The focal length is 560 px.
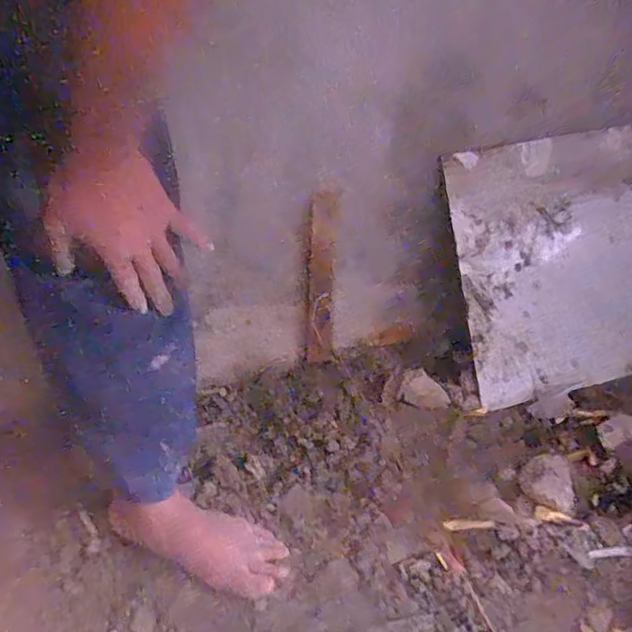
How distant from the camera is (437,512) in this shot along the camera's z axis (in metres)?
0.690

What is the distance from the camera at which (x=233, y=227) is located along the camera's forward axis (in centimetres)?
80.5

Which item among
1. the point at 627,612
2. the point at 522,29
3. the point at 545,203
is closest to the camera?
the point at 627,612

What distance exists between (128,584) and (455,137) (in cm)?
73.6

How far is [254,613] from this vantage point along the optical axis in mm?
582

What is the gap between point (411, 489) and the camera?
72.5cm

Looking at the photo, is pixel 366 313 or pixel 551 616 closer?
pixel 551 616

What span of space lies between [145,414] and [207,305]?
27.0cm

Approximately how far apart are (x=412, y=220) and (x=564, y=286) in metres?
0.268

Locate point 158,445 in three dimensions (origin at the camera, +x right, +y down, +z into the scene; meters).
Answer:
(-0.179, 0.148, 0.639)

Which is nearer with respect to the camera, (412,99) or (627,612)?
(627,612)

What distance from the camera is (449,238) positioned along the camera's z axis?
34.52 inches

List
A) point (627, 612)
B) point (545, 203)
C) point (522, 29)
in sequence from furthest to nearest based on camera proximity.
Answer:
point (545, 203), point (522, 29), point (627, 612)

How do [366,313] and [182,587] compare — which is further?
[366,313]

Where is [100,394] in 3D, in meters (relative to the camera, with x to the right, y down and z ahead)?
(-0.238, 0.086, 0.618)

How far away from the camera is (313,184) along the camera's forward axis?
0.825 m

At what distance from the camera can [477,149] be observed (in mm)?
849

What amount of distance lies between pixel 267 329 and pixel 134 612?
432 mm

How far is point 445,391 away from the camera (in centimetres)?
89.7

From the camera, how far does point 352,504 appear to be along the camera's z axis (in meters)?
0.720

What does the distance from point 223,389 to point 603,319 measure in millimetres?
634

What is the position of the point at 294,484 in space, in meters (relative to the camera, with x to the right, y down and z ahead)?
(-0.029, 0.225, 0.751)

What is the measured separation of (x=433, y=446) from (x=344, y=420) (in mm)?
136
